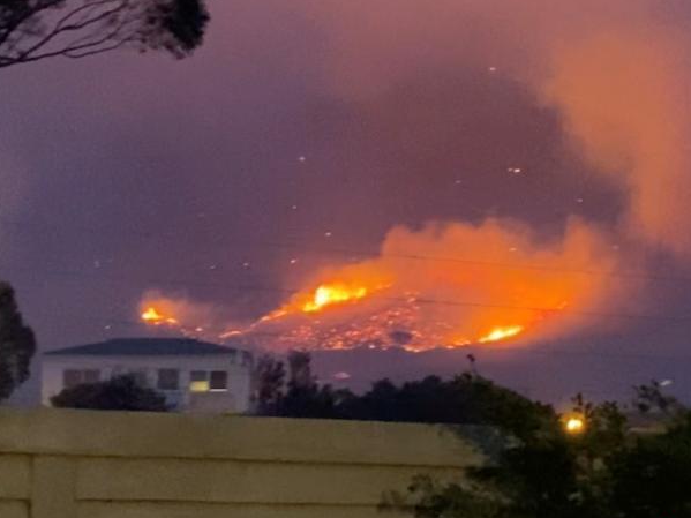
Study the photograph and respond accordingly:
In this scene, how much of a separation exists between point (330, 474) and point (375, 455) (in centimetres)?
25

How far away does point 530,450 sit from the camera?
7521 millimetres

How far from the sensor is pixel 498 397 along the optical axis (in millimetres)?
7507

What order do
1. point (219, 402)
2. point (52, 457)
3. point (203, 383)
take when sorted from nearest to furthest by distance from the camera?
point (52, 457) → point (219, 402) → point (203, 383)

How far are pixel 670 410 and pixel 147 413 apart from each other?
2525 millimetres

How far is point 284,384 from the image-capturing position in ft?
77.4

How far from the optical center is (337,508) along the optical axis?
7598 millimetres

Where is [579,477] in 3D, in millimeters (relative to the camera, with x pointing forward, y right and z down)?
(7433, 1104, 1029)

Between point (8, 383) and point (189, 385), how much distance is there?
3.37m

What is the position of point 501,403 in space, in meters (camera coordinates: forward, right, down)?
(7.51, 0.74, 0.69)

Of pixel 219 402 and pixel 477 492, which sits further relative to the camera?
pixel 219 402

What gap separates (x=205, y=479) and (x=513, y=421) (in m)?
1.49

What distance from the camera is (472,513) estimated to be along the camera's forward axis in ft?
24.8

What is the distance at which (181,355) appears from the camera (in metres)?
25.8

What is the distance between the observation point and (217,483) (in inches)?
287

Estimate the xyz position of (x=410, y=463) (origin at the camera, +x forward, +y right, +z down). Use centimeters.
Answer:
(777, 32, 101)

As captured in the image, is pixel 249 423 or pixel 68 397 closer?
pixel 249 423

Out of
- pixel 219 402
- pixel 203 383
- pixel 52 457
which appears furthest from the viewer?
pixel 203 383

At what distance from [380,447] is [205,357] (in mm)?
18351

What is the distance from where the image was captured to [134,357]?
26498 millimetres

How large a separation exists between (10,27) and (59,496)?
6.70m

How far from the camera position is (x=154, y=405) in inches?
889

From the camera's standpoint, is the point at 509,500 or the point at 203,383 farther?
the point at 203,383
